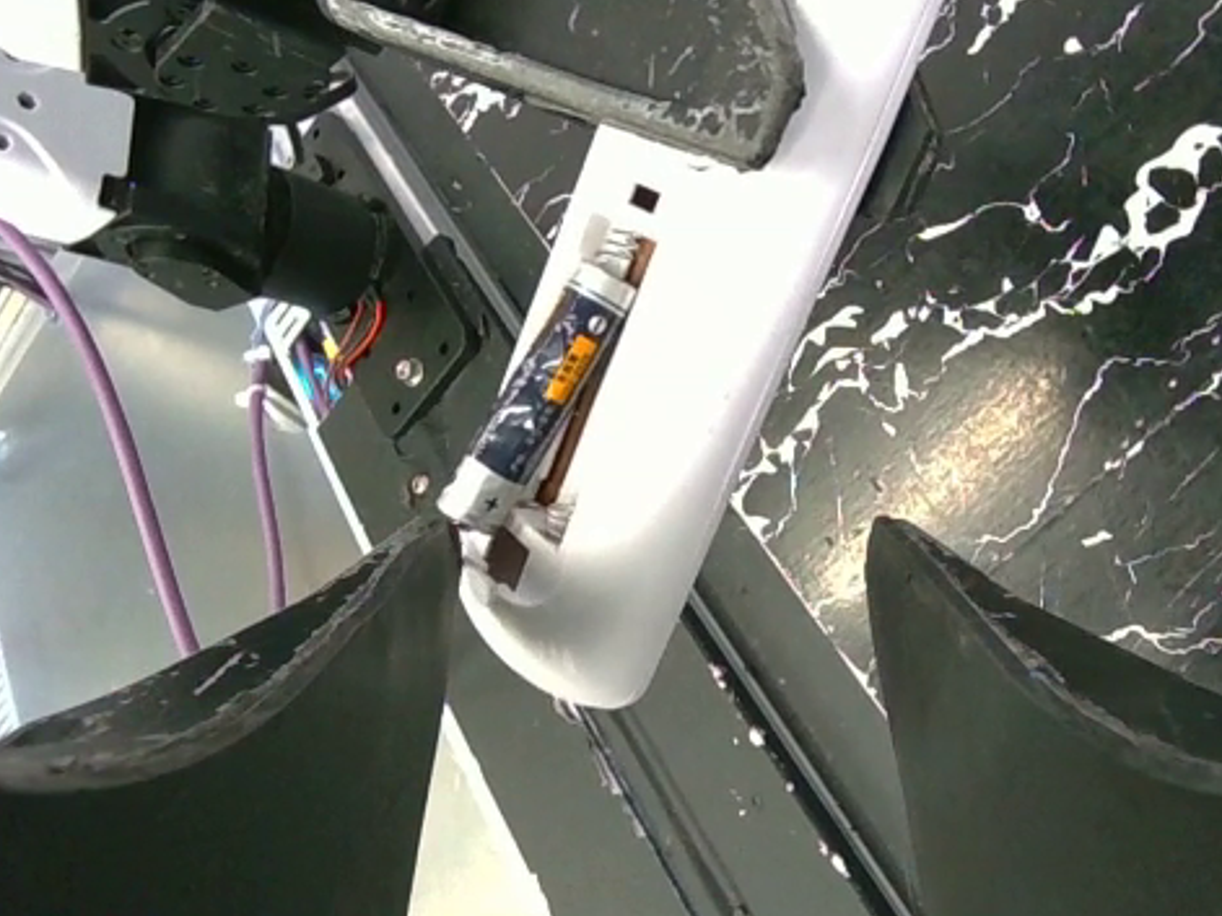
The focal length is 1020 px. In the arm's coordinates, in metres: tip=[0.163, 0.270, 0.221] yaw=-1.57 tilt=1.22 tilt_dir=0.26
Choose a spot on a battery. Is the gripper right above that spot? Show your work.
Battery: pixel (491, 483)
Spot straight below the gripper: (664, 542)
Offset right in the image ≈ -0.020 m
Offset up in the image ≈ 0.008 m
Image right, in the arm's axes = (cos(yaw), sin(yaw)) = (cos(-1.57), sin(-1.57)) = (0.001, -1.000)
Image up, in the arm's axes = (-sin(yaw), cos(yaw)) = (1.000, 0.001)
Move = offset right × image right + offset up × image up = -0.020 × (0.001, -1.000) + 0.008 × (1.000, 0.001) = (0.008, 0.020) m
Goal = tip + move = (0.163, 0.270) + (0.008, 0.020) = (0.171, 0.290) m
Length of the move = √(0.008² + 0.020²) = 0.022 m
Lined up (within 0.02 m)? 0.022 ≥ 0.02, so no
